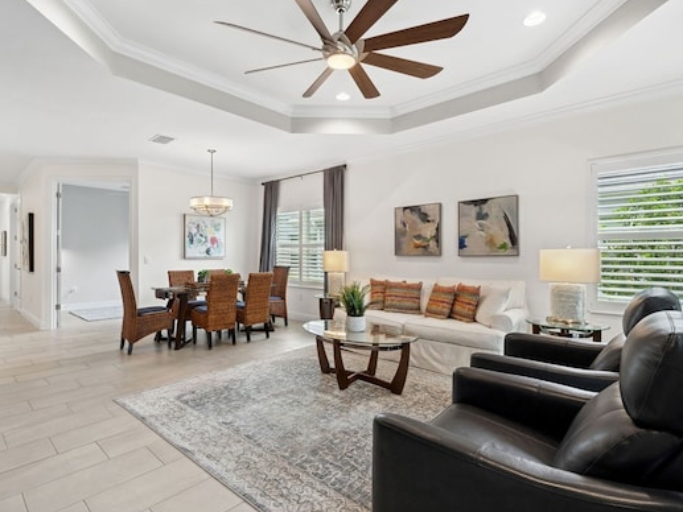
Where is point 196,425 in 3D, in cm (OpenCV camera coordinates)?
(-106, 124, 266)

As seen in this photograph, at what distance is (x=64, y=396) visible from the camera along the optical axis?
3190 mm

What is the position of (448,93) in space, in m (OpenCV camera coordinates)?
(1.18, -1.81, 4.09)

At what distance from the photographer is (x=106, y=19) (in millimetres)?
2782

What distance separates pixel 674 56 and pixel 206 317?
528 cm

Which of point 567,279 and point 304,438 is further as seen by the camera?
point 567,279

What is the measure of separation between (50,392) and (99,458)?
1529 millimetres

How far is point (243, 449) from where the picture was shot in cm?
237

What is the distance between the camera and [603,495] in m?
1.03

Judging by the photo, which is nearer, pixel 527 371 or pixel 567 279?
pixel 527 371

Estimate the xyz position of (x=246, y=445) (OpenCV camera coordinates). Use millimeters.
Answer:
(-629, 1251, 2414)

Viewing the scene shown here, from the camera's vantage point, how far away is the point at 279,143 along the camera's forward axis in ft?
16.6

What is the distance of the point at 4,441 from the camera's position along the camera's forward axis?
2.44 meters

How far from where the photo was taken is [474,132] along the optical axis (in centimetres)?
467

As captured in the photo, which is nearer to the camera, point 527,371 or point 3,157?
point 527,371

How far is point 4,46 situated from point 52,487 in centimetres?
305

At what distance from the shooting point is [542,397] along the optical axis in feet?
5.80

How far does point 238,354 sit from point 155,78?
123 inches

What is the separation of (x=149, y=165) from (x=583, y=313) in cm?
646

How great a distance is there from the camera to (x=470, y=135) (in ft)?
15.5

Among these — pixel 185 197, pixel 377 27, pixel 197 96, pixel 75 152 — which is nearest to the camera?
pixel 377 27

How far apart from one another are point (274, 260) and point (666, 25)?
20.1ft

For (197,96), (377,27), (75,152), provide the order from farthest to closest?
(75,152), (197,96), (377,27)
